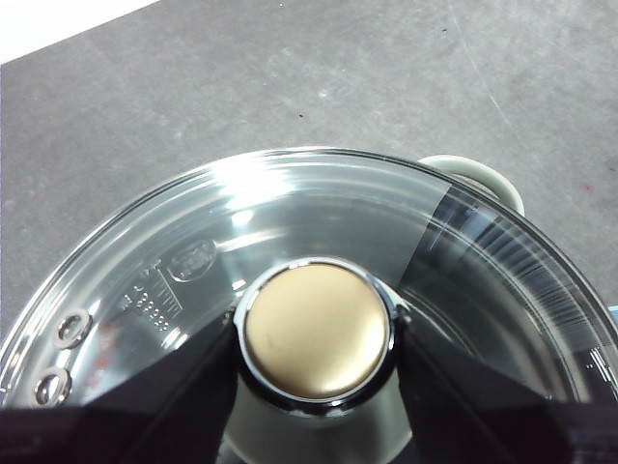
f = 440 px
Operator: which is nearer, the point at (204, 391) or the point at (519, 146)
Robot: The point at (204, 391)
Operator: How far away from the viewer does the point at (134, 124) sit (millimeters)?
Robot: 441mm
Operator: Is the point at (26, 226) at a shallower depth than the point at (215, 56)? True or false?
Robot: True
